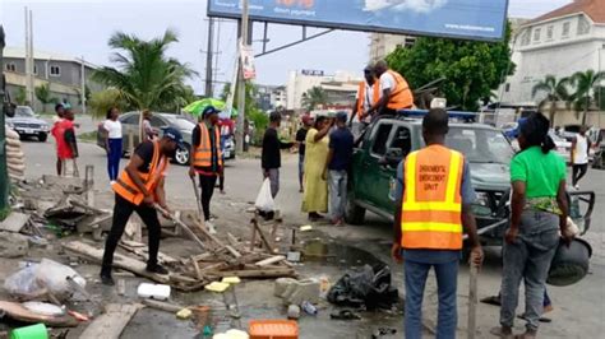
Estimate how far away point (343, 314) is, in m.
5.703
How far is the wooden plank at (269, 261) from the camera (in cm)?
708.6
